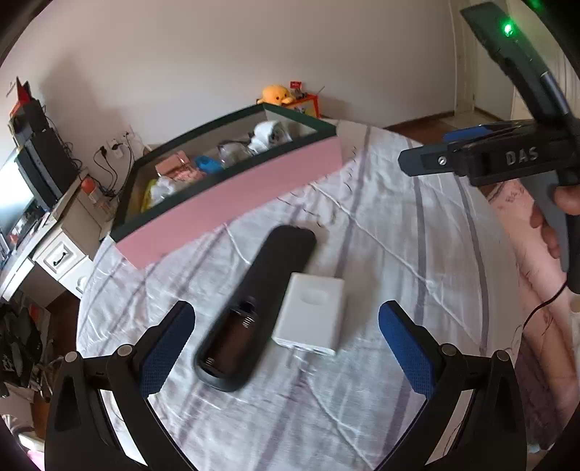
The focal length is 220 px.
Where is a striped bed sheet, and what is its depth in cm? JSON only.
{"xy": [381, 236], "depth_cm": 18.2}
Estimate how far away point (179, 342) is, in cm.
8.5
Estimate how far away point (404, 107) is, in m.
1.660
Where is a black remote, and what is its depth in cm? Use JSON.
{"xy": [254, 308], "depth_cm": 15.0}
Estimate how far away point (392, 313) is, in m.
0.089
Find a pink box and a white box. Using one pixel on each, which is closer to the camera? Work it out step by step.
Pink box: at (232, 203), depth ~ 22.8 cm
White box: at (312, 315), depth ~ 13.1 cm
Comparison: 13.1 < 22.8
Closer: white box
